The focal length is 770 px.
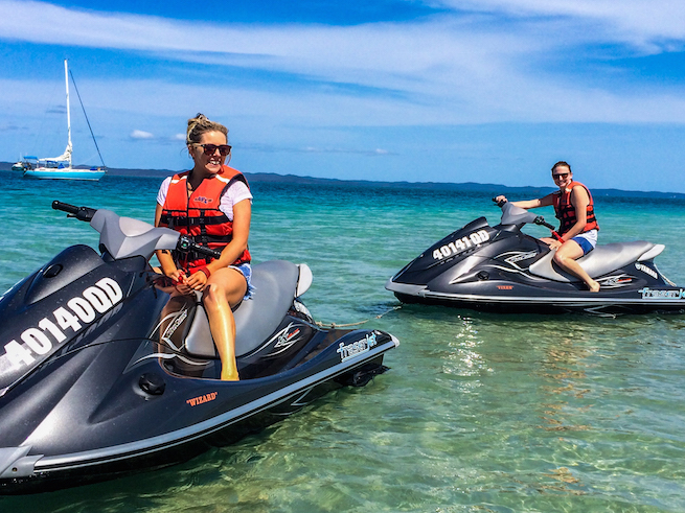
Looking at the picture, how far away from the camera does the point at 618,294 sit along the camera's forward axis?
8635mm

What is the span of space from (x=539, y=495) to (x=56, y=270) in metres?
2.59

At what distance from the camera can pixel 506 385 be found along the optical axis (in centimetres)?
574

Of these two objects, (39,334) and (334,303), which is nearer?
(39,334)

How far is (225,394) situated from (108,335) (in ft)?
2.27

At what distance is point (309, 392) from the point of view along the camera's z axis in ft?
16.3

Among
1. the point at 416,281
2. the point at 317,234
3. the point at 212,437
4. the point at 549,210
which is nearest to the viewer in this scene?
the point at 212,437

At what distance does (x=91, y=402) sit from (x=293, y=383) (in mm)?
1456

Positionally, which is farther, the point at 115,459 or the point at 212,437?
the point at 212,437

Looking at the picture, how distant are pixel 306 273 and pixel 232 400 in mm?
1640

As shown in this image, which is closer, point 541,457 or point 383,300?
point 541,457

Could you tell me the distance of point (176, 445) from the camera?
3.67m

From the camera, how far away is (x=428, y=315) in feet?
28.1

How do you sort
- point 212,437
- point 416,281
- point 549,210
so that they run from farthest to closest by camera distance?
point 549,210 > point 416,281 > point 212,437

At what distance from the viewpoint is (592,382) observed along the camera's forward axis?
5.86 m

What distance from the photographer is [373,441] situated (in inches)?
176

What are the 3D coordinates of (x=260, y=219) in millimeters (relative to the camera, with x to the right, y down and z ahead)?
(-2778, -1230, 26379)

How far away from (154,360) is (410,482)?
144 centimetres

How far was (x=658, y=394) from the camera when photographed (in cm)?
554

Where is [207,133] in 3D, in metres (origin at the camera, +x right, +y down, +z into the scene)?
(-0.75, -0.69, 4.36)

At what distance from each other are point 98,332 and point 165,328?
555mm

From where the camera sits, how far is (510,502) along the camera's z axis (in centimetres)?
364

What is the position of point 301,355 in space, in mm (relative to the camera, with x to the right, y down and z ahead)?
(-267, 656, 5020)
